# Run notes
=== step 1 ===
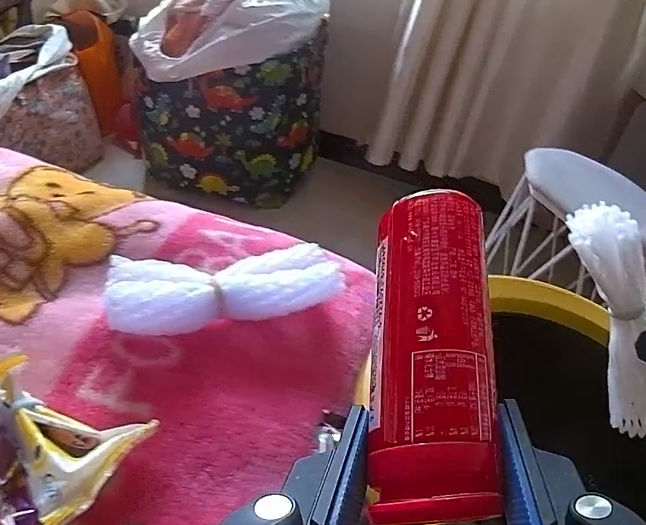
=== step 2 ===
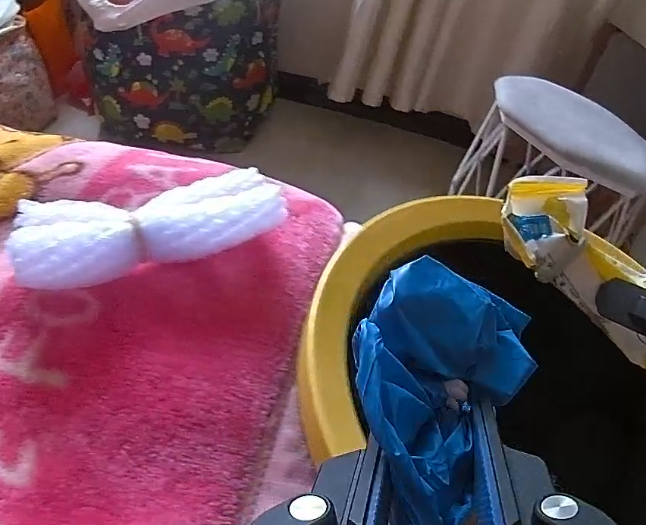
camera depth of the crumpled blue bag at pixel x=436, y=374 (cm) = 10.7
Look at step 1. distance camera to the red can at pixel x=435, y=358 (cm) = 9.8
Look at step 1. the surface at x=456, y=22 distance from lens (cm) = 107.3
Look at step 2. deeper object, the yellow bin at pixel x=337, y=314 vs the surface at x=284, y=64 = surface at x=284, y=64
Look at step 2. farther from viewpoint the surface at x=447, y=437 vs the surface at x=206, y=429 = surface at x=206, y=429
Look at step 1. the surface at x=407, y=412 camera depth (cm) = 9.5
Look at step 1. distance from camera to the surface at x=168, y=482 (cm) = 20.5
